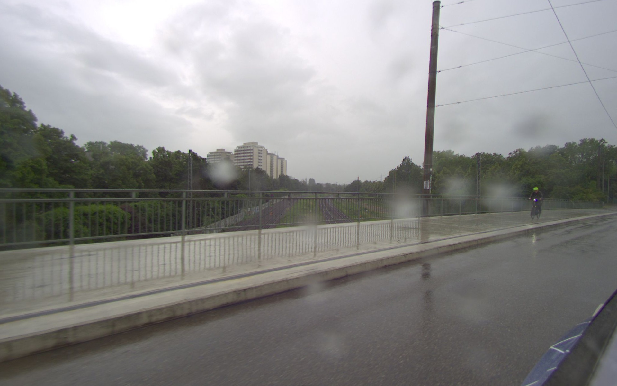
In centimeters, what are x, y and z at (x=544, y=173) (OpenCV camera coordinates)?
(5035, -318, 6698)

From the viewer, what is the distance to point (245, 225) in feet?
31.8

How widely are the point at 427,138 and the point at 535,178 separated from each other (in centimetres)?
6081

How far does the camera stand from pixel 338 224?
1175 centimetres

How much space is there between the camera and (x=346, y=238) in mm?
8668

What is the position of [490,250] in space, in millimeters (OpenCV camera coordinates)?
(4918, 1567, 8447)

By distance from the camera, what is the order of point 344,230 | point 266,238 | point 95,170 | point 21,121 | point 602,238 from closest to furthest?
point 266,238 → point 344,230 → point 602,238 → point 21,121 → point 95,170

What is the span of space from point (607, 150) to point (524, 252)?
8780 centimetres

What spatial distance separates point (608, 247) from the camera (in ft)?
30.1

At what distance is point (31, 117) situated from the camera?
1388 inches

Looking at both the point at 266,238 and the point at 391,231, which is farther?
the point at 391,231

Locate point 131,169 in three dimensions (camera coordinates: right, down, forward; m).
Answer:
(-34.94, -3.89, 64.33)

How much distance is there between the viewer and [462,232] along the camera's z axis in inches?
418

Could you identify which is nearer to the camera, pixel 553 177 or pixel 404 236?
pixel 404 236

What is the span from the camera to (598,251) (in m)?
8.48

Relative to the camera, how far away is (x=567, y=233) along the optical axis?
42.3ft

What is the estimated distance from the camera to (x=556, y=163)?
68762mm

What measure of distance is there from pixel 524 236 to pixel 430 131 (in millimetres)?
7453

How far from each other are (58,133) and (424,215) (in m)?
47.3

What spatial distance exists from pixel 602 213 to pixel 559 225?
55.5 feet

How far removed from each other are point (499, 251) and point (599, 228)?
1106cm

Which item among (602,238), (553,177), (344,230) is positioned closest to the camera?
(344,230)
